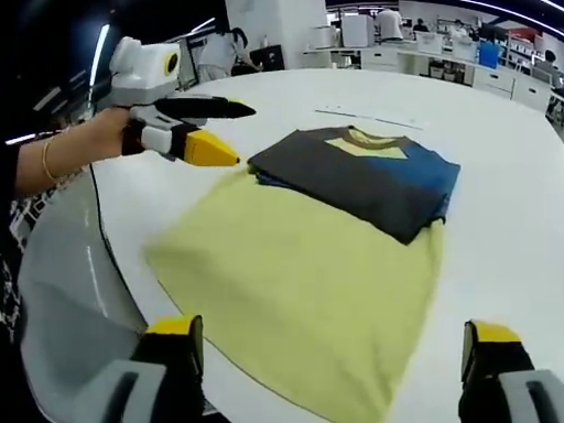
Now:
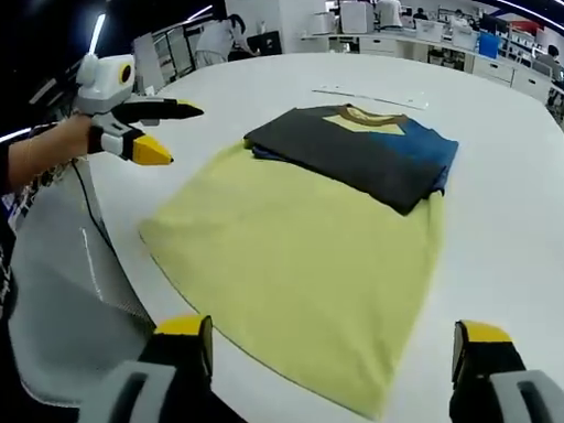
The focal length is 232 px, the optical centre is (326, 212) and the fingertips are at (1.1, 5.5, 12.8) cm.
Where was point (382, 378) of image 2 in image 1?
[382, 401]
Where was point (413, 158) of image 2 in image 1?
[415, 184]
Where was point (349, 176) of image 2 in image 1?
[351, 204]
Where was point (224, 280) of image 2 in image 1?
[229, 306]
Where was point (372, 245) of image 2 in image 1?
[374, 275]
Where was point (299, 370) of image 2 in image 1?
[302, 394]
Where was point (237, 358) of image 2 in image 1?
[242, 380]
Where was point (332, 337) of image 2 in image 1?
[334, 364]
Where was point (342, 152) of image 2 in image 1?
[343, 178]
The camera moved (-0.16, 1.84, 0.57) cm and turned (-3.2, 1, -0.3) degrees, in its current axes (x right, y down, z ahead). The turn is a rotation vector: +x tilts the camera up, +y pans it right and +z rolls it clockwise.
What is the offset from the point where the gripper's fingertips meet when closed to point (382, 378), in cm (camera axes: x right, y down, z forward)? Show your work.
Match in image 1: (382, 401)
Lens distortion: too large to triangulate
Depth ≈ 14.2 cm
Right of the camera ≈ 4.3 cm
Down from the camera ≈ 12.9 cm
Offset = (right, down, depth) - fingertips = (4.3, 12.9, 14.2) - (1.1, 5.5, 12.8) = (3.2, 7.4, 1.4) cm
Between the fingers? no
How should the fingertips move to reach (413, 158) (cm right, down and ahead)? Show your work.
Match in image 1: (415, 184)
Lens distortion: too large to triangulate
Depth ≈ 29.6 cm
Right of the camera ≈ 11.9 cm
Down from the camera ≈ -7.4 cm
Offset = (right, down, depth) - fingertips = (11.9, -7.4, 29.6) - (1.1, 5.5, 12.8) = (10.8, -12.9, 16.8) cm
Between the fingers? no
